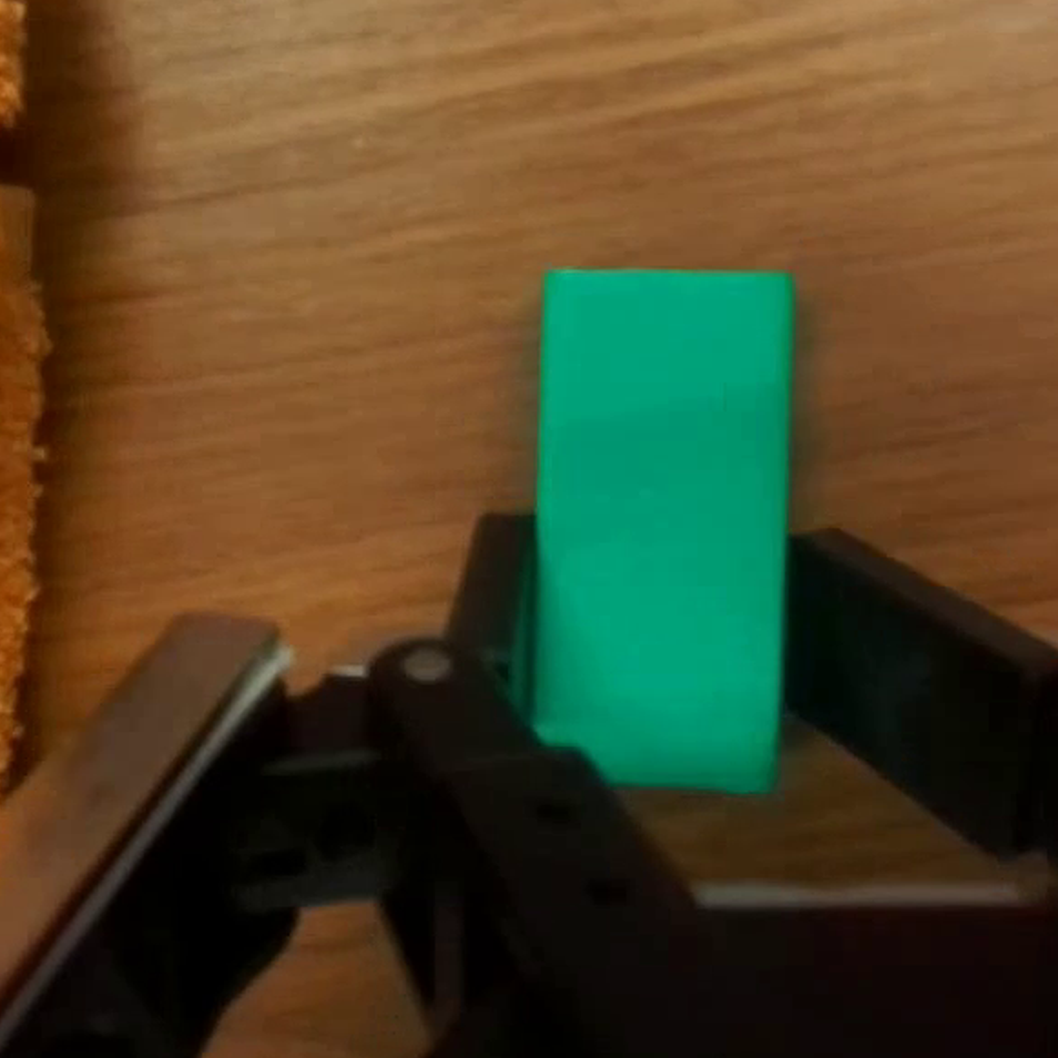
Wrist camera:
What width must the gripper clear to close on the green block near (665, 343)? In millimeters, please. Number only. 30
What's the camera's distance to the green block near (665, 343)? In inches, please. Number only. 6.5
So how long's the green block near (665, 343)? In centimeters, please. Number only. 6.3
